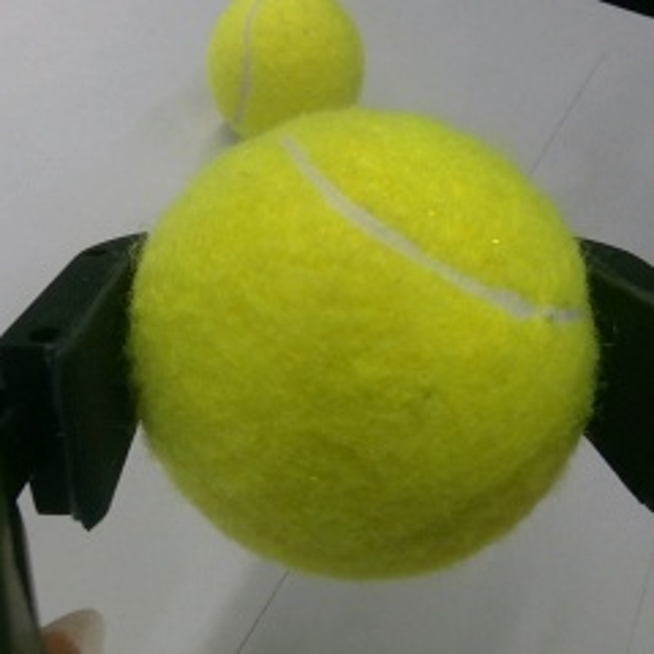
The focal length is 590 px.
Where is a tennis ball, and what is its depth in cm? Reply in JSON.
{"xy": [361, 344], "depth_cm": 7.1}
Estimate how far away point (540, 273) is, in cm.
7.6
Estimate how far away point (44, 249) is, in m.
0.230
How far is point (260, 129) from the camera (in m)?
0.240
